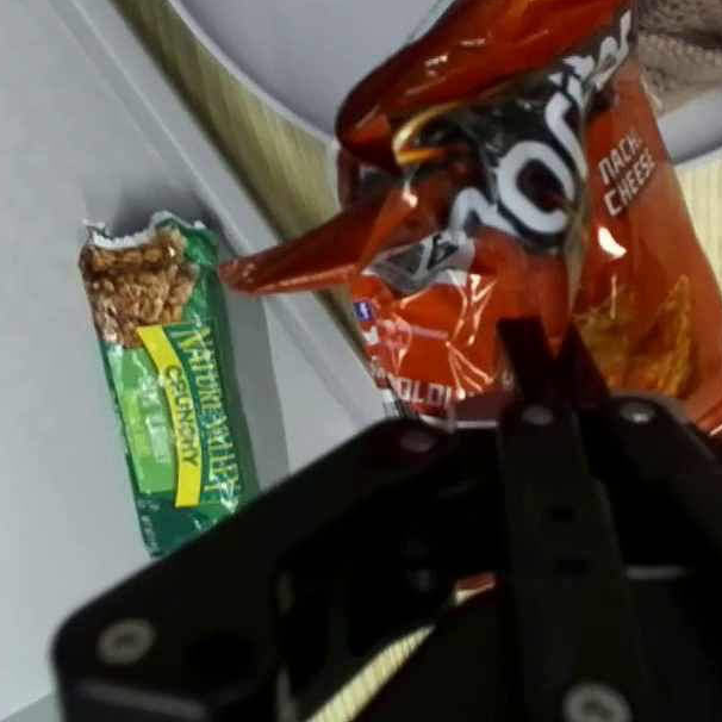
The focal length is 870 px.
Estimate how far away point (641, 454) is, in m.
0.11
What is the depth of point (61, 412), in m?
0.31
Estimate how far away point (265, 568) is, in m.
0.10
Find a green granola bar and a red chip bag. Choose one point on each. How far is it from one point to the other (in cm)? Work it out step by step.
Green granola bar: pixel (147, 271), depth ≈ 27.6 cm
Red chip bag: pixel (511, 217), depth ≈ 14.4 cm
Gap in the image plane ≈ 9.6 cm
Depth gap = 27.6 - 14.4 = 13.2 cm
Total distance = sqrt(gap in the image plane^2 + depth gap^2) = sqrt(9.6^2 + 13.2^2) = 16.3 cm
